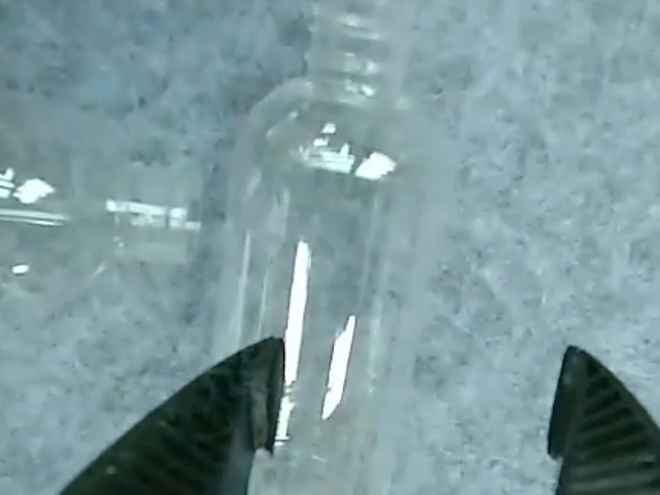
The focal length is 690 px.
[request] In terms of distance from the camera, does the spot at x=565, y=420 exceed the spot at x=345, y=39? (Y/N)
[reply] N.
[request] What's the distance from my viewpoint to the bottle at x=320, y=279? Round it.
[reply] 16 centimetres.
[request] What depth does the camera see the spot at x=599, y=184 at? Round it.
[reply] 15 centimetres.
